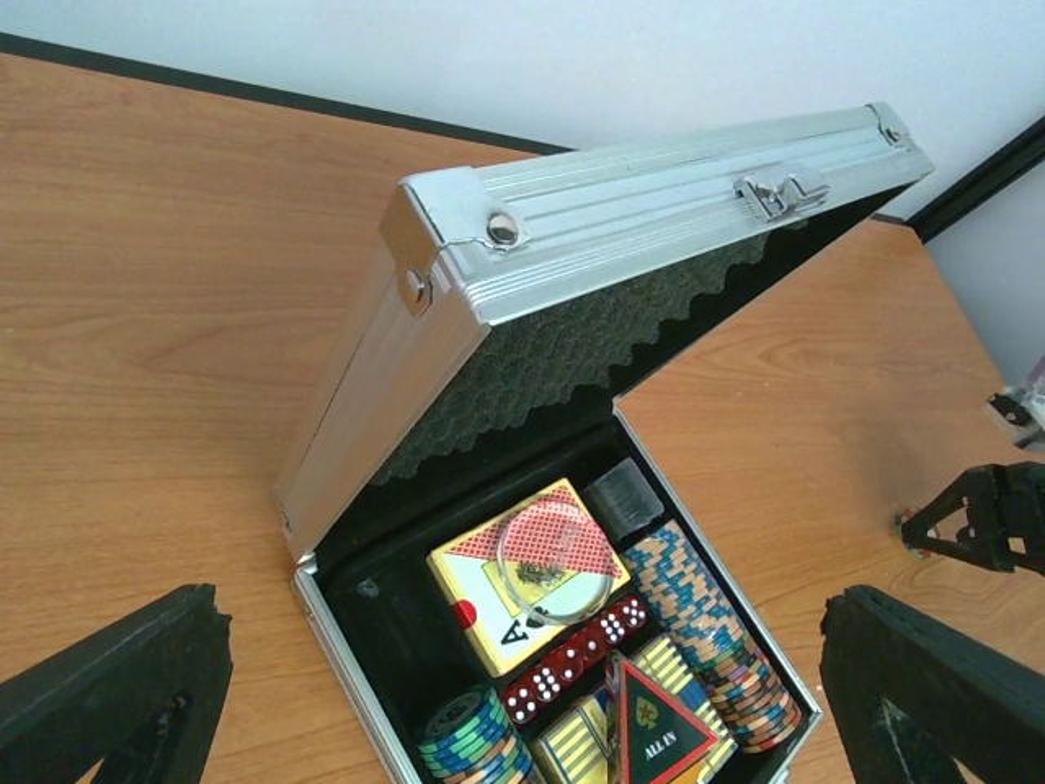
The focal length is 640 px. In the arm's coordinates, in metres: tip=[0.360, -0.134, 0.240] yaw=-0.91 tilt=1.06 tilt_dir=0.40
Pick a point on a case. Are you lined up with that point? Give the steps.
Case: pixel (539, 285)
Where the gripper would land if lowered straight down: (303, 739)
Error right in the image ≈ -0.002 m
Error up in the image ≈ 0.059 m
Image right, in the arm's axes = (cos(yaw), sin(yaw)) = (cos(-0.91), sin(-0.91)) = (0.614, -0.790)
Image up, in the arm's axes = (-sin(yaw), cos(yaw)) = (0.790, 0.614)
Move = error right × image right + error up × image up = -0.002 × (0.614, -0.790) + 0.059 × (0.790, 0.614) = (0.045, 0.038) m
Target = tip + move = (0.360, -0.134) + (0.045, 0.038) = (0.405, -0.096) m
Distance to move = √(0.045² + 0.038²) = 0.059 m
Lined up (within 0.02 m)? 0.059 ≥ 0.02, so no
